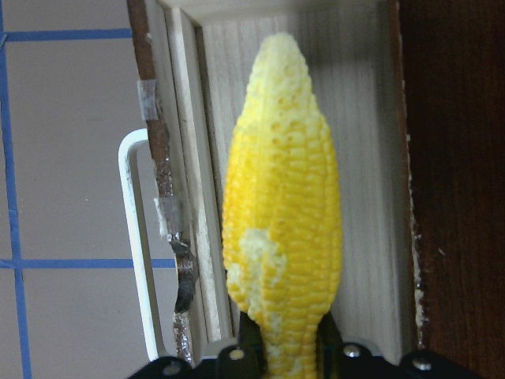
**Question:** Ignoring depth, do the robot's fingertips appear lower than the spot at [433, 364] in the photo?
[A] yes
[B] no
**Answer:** [B] no

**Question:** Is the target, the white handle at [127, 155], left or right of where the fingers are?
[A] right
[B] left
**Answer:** [B] left

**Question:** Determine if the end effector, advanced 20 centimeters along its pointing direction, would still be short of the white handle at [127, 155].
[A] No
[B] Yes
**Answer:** [A] No

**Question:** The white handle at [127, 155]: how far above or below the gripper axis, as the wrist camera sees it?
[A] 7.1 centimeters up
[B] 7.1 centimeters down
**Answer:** [A] 7.1 centimeters up

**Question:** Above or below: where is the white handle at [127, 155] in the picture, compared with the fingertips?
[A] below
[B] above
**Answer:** [B] above

